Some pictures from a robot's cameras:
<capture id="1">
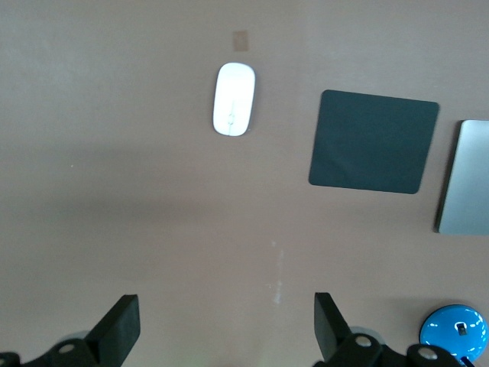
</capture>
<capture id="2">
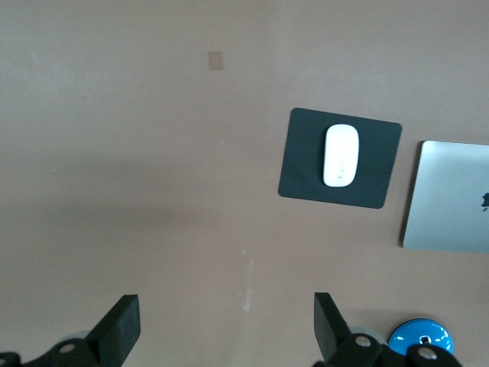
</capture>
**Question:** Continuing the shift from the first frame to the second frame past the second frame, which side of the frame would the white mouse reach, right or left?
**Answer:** Right

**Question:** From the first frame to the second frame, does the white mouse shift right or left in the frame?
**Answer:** Right

